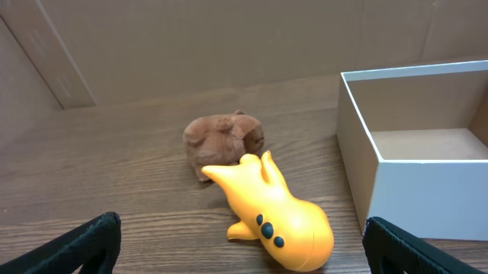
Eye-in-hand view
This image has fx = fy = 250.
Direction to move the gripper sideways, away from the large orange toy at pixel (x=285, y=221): left.
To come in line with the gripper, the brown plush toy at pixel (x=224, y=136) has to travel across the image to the right.
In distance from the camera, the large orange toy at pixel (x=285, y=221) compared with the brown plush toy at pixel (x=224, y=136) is closer.
